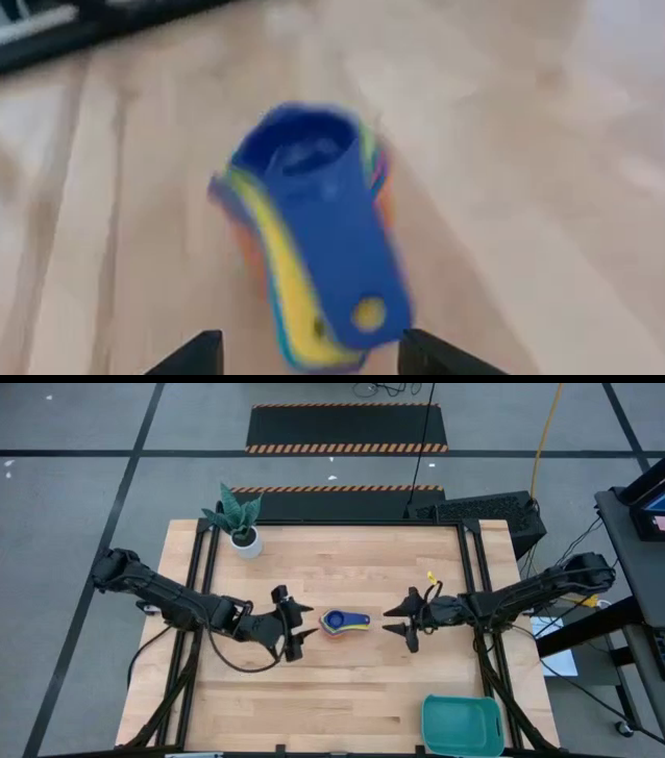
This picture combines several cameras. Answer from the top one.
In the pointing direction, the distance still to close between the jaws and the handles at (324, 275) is 7 centimeters.
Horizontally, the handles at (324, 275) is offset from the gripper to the right.
